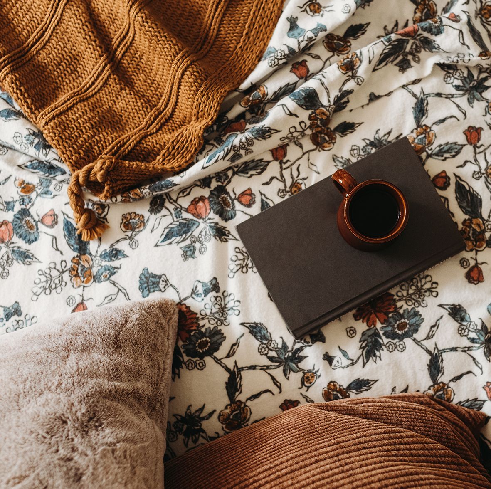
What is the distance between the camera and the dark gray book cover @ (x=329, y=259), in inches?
25.3 inches
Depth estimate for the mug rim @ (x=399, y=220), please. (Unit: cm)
58.6 centimeters
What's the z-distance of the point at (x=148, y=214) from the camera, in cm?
69.0 centimeters
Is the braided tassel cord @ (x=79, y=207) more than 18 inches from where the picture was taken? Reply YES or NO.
YES
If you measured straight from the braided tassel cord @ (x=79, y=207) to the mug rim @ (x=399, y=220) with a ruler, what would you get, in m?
0.373 meters
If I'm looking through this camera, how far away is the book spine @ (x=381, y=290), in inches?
25.0 inches
